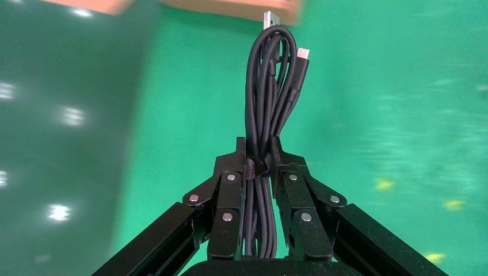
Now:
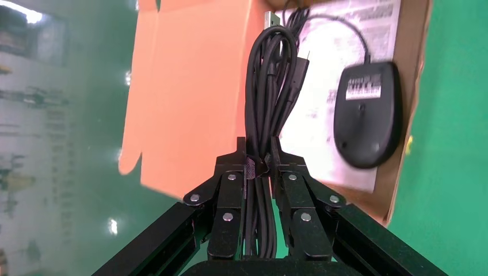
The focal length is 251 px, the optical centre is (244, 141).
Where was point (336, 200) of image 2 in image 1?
on the gripper
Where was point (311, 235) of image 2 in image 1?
on the gripper
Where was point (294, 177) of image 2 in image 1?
on the gripper
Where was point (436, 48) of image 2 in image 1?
out of view
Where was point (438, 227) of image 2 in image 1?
[322, 25]
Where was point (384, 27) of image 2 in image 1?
out of view
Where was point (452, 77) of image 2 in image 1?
out of view
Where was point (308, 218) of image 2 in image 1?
on the gripper
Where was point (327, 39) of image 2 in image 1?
out of view
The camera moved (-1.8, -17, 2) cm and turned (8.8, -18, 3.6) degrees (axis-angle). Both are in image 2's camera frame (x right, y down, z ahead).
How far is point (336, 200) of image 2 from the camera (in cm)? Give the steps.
Match in image 1: it moves with the camera, so can't triangulate
Depth ≈ 10.7 cm
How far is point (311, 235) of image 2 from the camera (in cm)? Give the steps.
Match in image 1: it moves with the camera, so can't triangulate
Depth ≈ 8.6 cm
